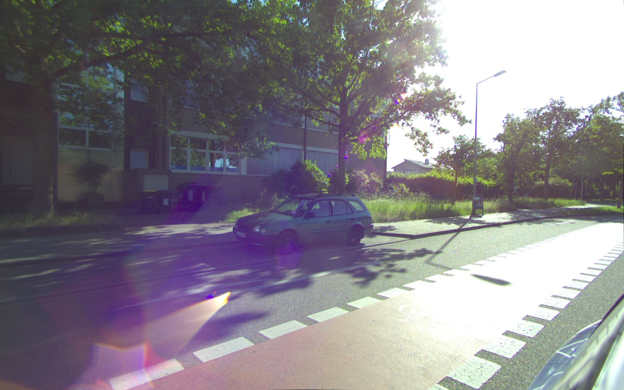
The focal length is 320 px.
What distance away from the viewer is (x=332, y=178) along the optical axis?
75.2 ft

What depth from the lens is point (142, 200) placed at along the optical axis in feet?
47.2

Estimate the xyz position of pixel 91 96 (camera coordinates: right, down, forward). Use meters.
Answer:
(-3.94, -1.67, 5.89)

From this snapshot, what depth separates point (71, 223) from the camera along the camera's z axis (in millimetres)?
8753

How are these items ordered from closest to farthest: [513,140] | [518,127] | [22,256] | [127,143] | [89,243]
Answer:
[22,256] → [89,243] → [127,143] → [518,127] → [513,140]

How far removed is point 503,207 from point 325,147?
46.1 feet

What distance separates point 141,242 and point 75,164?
1080cm

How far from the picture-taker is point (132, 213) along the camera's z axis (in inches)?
552

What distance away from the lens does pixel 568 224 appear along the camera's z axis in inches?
618

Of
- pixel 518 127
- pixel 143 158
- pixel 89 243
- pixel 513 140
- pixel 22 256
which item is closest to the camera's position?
pixel 22 256

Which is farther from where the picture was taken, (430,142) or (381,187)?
(381,187)

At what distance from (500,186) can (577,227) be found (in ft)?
80.5

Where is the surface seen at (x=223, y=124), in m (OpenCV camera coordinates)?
(-2.81, -2.14, 10.71)

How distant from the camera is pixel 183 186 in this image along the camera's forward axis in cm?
1715

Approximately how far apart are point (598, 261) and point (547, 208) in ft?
79.5

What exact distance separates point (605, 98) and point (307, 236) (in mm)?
37787

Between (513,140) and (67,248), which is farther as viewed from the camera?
(513,140)

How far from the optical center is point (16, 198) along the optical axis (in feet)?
41.6

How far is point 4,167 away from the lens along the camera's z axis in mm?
14719

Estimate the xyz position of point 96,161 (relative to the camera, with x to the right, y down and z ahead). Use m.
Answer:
(-9.51, -1.31, 14.50)

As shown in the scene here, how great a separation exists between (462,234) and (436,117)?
6989mm

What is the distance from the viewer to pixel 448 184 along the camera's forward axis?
27.8 m

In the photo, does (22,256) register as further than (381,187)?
No
